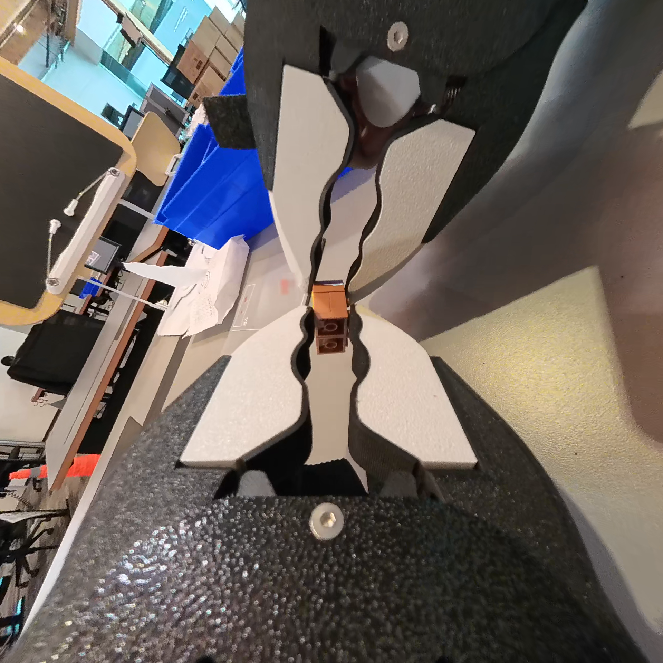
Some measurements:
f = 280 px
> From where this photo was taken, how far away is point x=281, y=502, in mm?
52 mm
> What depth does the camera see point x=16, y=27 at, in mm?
4667 mm
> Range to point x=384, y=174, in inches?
4.1 in
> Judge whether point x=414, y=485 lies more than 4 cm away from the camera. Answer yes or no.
yes
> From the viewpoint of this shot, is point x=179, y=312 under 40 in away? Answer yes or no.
yes
